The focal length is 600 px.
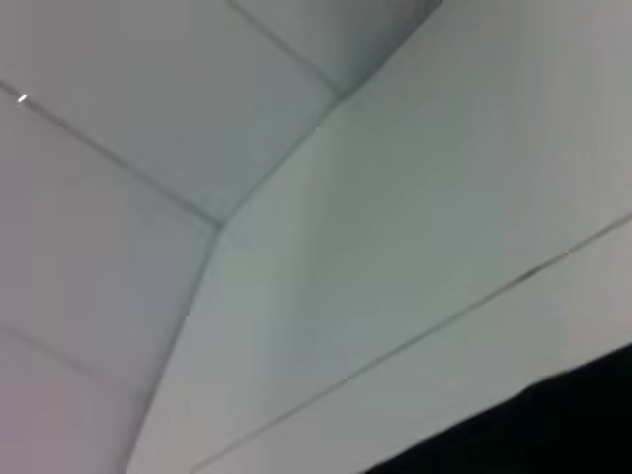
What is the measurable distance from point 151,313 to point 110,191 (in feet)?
0.795

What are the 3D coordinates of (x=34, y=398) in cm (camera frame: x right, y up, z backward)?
(-40.8, -22.7, -85.7)

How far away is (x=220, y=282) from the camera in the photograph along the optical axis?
1021 mm

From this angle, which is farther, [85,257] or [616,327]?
[85,257]

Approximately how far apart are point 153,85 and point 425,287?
72.1 centimetres

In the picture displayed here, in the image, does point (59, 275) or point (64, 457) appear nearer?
point (64, 457)

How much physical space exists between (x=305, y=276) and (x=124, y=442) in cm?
43.2

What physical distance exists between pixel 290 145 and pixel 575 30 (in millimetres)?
632

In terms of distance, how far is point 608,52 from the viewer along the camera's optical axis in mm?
447

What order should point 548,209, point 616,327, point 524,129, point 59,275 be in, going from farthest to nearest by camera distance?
point 59,275, point 524,129, point 548,209, point 616,327

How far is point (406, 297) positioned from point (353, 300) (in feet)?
0.293

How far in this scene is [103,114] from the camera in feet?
3.524

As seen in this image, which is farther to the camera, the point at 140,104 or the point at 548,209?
the point at 140,104

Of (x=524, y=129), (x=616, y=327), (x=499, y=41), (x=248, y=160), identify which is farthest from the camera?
(x=248, y=160)

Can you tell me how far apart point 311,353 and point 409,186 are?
0.195m

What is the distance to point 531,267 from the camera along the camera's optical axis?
1.270 feet

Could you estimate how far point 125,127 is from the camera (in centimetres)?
109.0

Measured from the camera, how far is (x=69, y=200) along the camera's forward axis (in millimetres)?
1036

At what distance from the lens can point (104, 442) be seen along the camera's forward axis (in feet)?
2.924

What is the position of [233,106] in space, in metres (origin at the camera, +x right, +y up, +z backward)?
(-0.152, 0.228, -1.031)

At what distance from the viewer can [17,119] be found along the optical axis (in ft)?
3.423

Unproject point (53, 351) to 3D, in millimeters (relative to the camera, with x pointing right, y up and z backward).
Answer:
(-402, -169, -906)

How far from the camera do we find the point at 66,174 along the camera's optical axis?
1056mm
